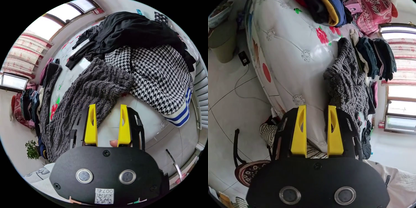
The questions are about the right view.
Q1. What's the z-distance of the bed cover @ (291, 61) from the camera?
A1. 185 millimetres

Q2. So how far away from us is pixel (323, 59) in this picture?
A2. 246 millimetres

Q3. How long would a straight line from pixel (268, 44) to the bed cover @ (291, 61) be?
A3. 101 millimetres

Q4. How far off is pixel (262, 119) from whoever took this picture?
A4. 849 millimetres

Q5. Guess how far pixel (310, 47) is from the lens.
A5. 204 millimetres

Q6. Camera-to-pixel (268, 44) range?
A6. 170 millimetres

